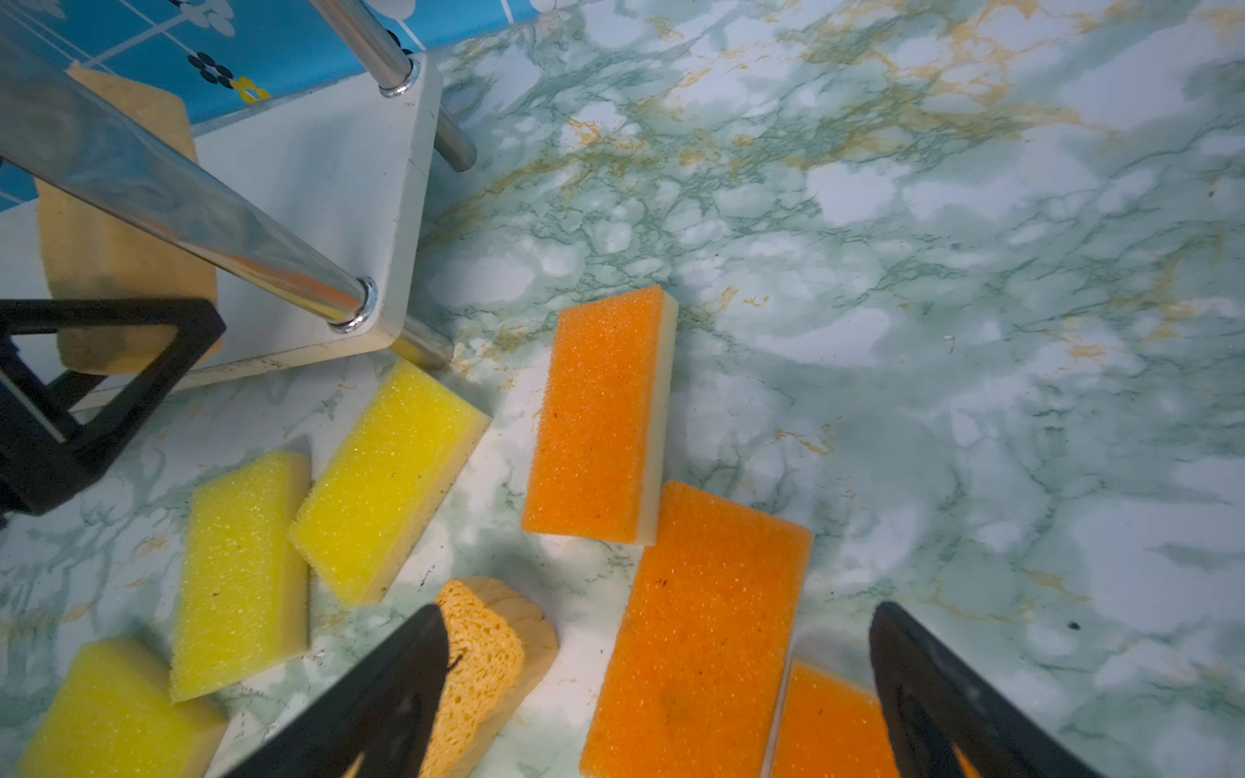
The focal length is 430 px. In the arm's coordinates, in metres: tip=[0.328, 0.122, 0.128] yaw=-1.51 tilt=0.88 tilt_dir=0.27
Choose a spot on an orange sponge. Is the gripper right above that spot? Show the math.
Orange sponge: pixel (707, 607)
Spot straight below the gripper: (710, 595)
Gap right in the image ≈ -0.001 m
Gap up in the image ≈ -0.004 m
Image right, in the arm's axes = (cos(yaw), sin(yaw)) = (cos(-1.51), sin(-1.51)) = (0.061, -0.998)
Image up, in the arm's axes = (-sin(yaw), cos(yaw)) = (0.998, 0.061)
Move = gap right · image right + gap up · image up = -0.001 · (0.061, -0.998) + (-0.004) · (0.998, 0.061) = (-0.004, 0.001) m
Goal = tip + move = (0.328, 0.122) + (-0.004, 0.001) = (0.324, 0.123) m
Distance to move = √((-0.004)² + 0.001²) = 0.004 m
Lined up (within 0.02 m)? 0.004 < 0.02, so yes
